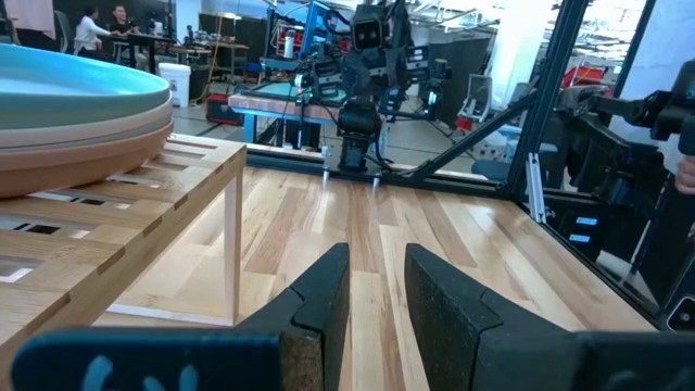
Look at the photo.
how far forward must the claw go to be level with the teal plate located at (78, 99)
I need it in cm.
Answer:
about 5.2cm
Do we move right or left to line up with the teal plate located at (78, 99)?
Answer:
left
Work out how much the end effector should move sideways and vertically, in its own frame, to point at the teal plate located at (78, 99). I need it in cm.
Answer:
left by 12.2cm / up by 4.5cm
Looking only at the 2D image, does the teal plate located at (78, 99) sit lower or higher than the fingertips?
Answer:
higher
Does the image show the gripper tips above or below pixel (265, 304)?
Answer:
above
